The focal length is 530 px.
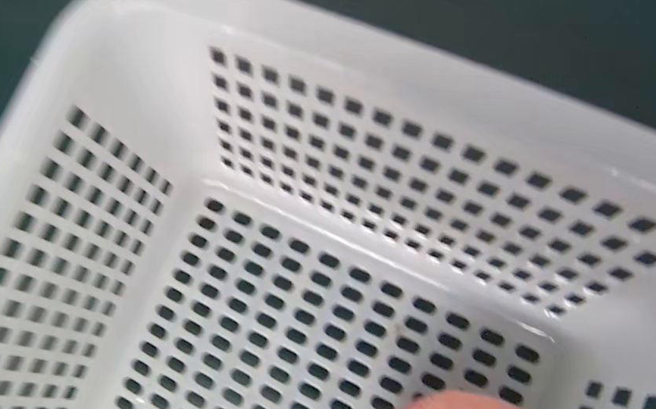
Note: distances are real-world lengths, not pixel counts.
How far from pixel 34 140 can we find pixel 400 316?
180mm

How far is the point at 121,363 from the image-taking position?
0.251m

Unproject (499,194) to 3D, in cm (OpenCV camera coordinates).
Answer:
(5.7, -0.2, 20.9)

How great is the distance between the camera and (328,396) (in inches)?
10.00

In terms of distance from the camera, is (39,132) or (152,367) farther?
(152,367)

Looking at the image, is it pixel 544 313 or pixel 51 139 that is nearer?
pixel 51 139

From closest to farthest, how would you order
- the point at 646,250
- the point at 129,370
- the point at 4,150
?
the point at 4,150 → the point at 646,250 → the point at 129,370

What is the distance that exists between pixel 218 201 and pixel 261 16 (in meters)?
0.110

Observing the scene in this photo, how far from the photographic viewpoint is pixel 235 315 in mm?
260

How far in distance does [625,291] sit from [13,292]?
23.3cm

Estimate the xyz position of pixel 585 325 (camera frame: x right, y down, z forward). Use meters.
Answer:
(0.104, 0.050, 0.253)

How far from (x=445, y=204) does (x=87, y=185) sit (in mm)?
145

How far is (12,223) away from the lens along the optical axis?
171mm

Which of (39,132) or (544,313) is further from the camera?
(544,313)

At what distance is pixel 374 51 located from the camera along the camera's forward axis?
0.186 m

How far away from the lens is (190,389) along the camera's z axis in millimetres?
250

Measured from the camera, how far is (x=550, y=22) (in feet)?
1.012

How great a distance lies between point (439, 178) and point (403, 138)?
0.021 m

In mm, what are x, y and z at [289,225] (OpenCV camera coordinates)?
(-21, 11, 272)

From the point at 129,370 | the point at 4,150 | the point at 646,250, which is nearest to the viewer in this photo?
the point at 4,150

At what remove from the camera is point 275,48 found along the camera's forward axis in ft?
0.611

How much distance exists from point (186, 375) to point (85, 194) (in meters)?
0.101

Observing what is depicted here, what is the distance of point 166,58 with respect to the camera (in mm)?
202
